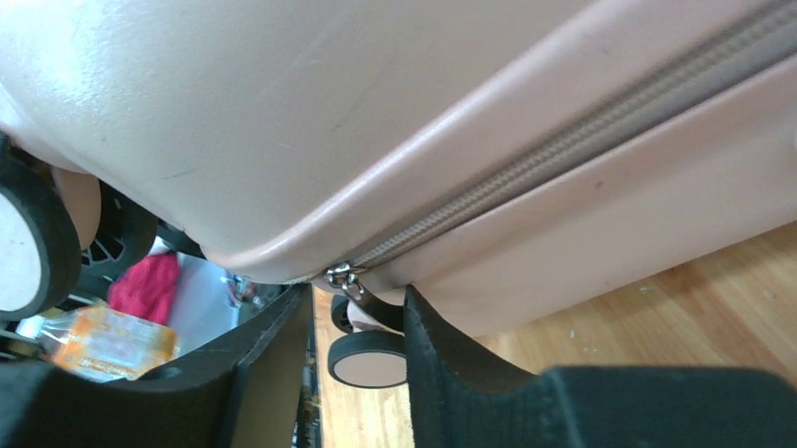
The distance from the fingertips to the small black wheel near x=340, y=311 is 1.7 cm.
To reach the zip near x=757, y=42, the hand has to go right.
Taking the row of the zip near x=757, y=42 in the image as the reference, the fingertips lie below it.
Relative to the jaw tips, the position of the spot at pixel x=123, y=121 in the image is higher.
